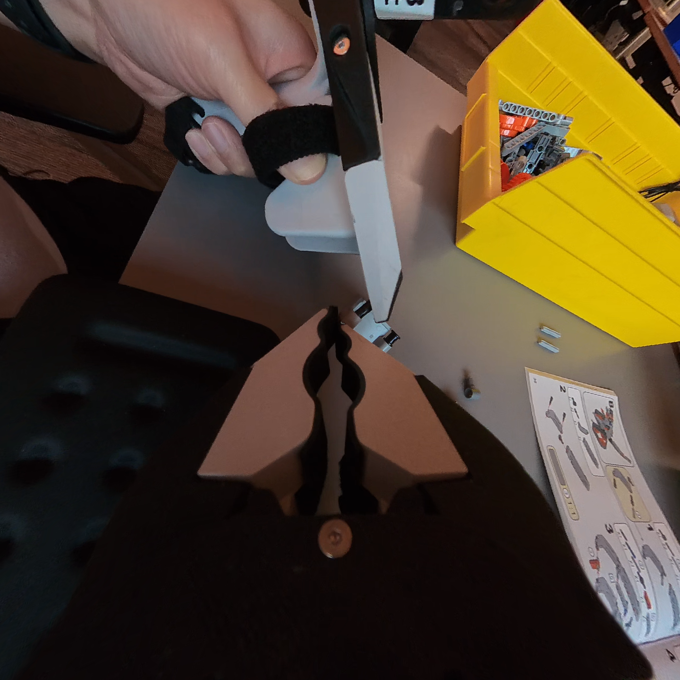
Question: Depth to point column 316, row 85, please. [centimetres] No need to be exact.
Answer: about 13 cm

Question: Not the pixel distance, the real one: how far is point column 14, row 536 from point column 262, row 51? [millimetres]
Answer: about 200 mm

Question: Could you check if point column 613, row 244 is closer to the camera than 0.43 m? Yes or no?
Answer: yes

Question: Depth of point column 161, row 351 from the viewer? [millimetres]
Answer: about 118 mm

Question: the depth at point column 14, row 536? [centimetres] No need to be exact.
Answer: about 8 cm

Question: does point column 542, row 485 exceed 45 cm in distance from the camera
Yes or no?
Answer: no

